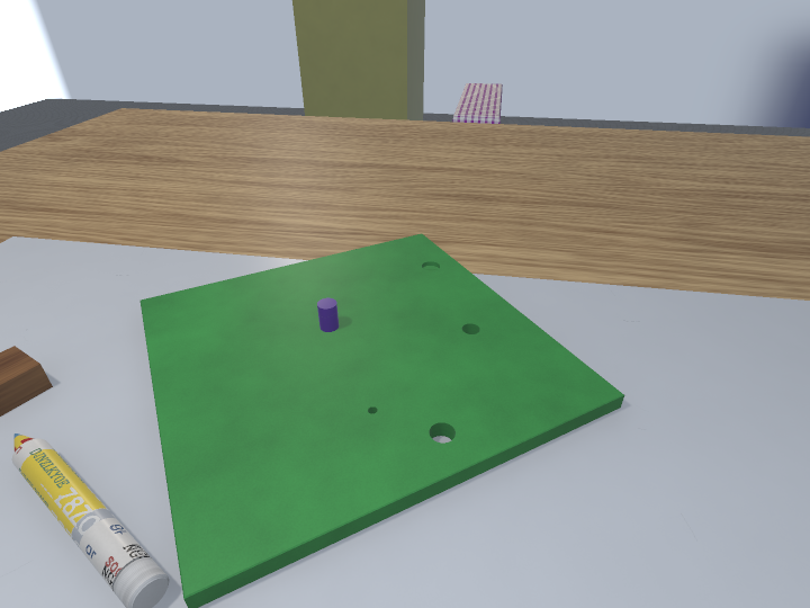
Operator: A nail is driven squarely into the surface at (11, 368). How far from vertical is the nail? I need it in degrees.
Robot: 0 deg
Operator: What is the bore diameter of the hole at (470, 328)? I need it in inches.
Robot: 0.4in
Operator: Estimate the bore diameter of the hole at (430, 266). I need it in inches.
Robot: 0.5in
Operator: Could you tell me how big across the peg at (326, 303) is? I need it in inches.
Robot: 0.5in
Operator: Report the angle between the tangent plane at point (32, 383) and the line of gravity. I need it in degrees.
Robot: 0 deg
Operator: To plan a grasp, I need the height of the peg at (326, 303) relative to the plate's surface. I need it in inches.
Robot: 0.7in
